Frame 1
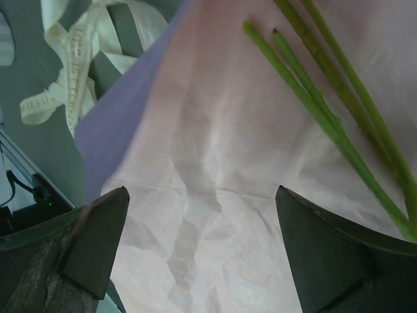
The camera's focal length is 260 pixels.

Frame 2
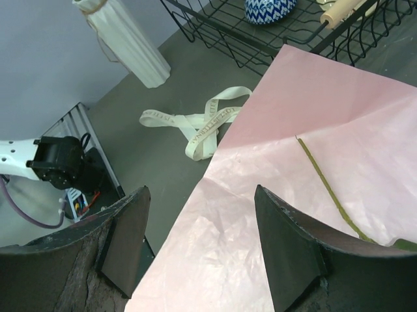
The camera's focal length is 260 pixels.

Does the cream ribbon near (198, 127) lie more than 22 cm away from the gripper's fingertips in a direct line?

yes

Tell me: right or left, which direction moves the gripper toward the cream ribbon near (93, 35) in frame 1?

left

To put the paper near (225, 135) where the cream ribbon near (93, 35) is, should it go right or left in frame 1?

left

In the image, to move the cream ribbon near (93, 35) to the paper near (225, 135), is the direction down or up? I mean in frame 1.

down

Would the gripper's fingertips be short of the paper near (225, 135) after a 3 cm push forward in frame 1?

yes

